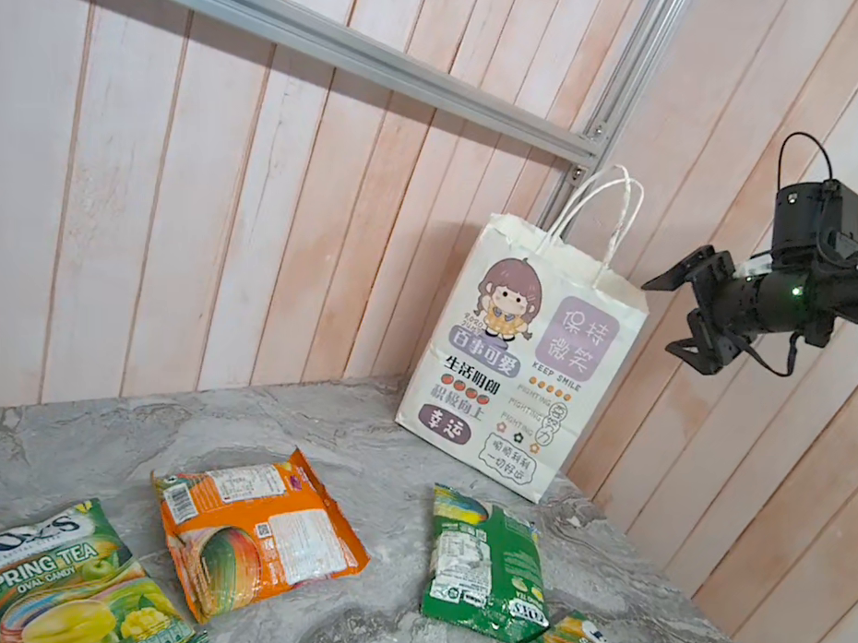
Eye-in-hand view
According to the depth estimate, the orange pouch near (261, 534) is 0.52 meters from the camera.
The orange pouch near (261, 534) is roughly 0.14 meters across.
